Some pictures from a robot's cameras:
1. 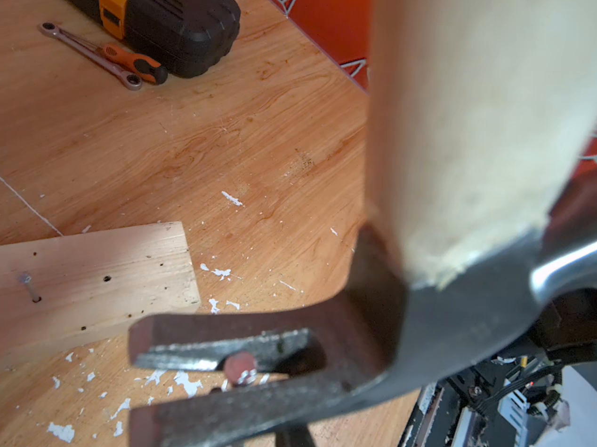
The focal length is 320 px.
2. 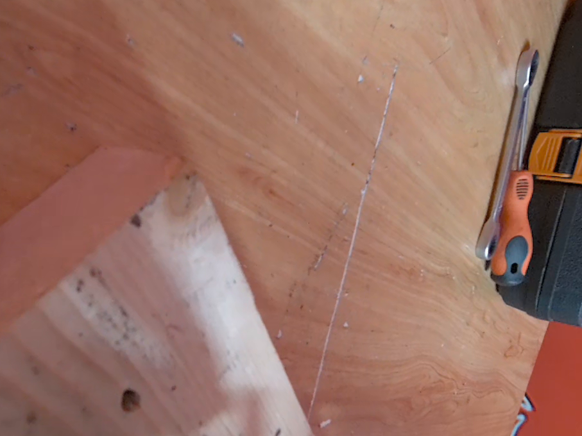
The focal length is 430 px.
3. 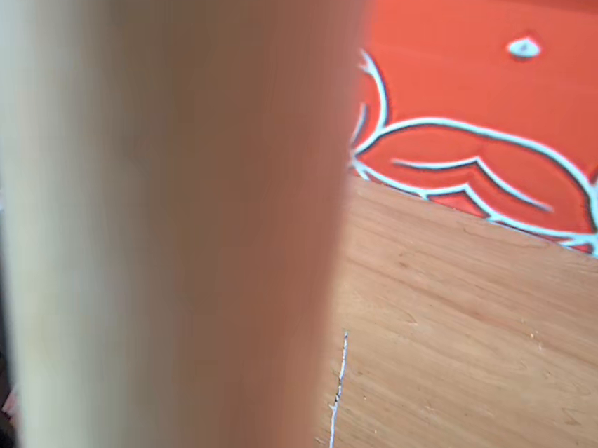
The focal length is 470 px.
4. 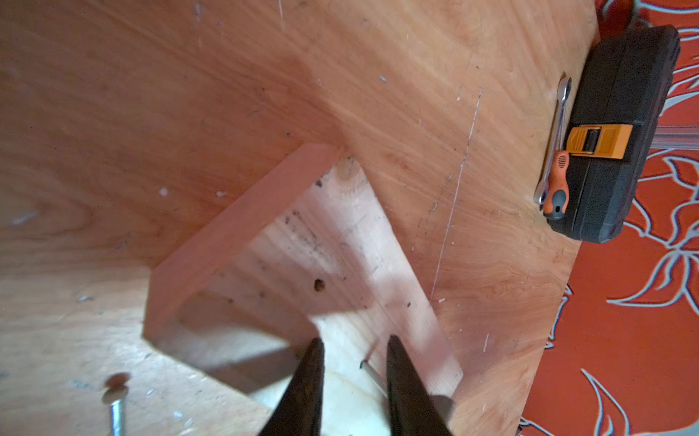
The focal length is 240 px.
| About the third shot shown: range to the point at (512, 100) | 46.2 cm. |
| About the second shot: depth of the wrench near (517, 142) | 37.0 cm. |
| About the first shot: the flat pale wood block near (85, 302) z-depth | 22.2 cm. |
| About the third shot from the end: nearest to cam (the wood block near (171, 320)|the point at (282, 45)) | The wood block near (171, 320). |
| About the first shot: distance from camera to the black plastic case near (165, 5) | 38.3 cm. |
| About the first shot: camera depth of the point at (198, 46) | 40.0 cm. |
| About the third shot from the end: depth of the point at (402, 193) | 25.4 cm. |
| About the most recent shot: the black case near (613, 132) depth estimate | 29.6 cm. |
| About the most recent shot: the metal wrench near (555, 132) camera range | 30.0 cm. |
